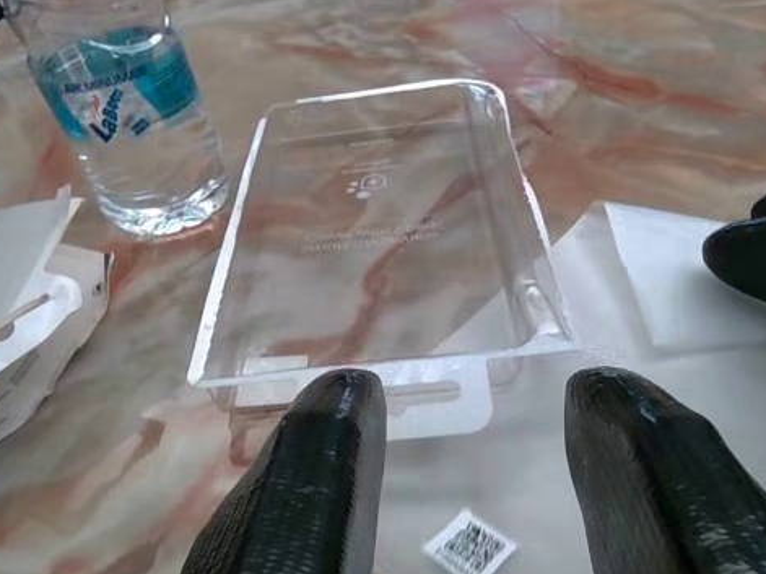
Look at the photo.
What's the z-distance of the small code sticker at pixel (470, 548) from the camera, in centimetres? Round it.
About 15 centimetres.
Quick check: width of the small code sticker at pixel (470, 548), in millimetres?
That'd be about 15 millimetres.
